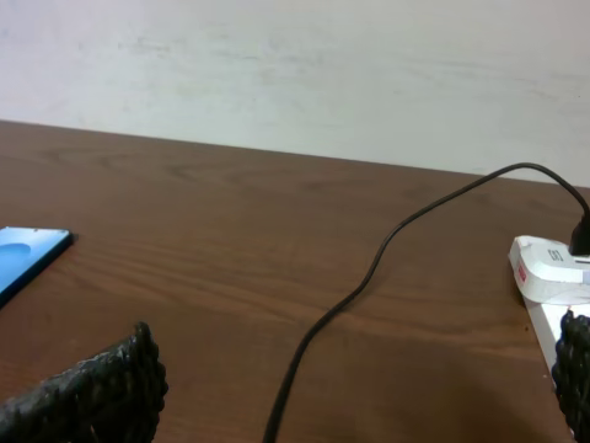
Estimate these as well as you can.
1. Is the phone at (7, 259) rightward of where the gripper currently is?
A) Yes B) No
B
2. How far forward until the jaws are level with the phone at (7, 259)?
A) 23.8 centimetres B) 36.0 centimetres C) 15.7 centimetres D) 10.4 centimetres
A
3. How far apart are the jaw tips and the white plug at (559, 278)?
A) 27.2 centimetres B) 13.0 centimetres
A
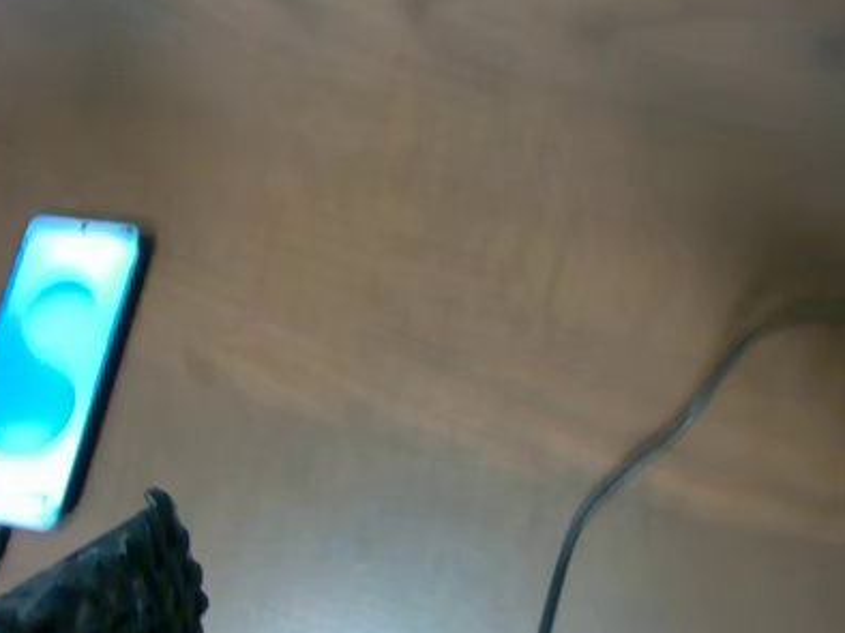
4. Is the phone at (22, 440) rightward of where the gripper currently is?
A) Yes B) No
B
5. How far forward until the jaws are level with the phone at (22, 440)?
A) 21.6 centimetres B) 44.1 centimetres
A
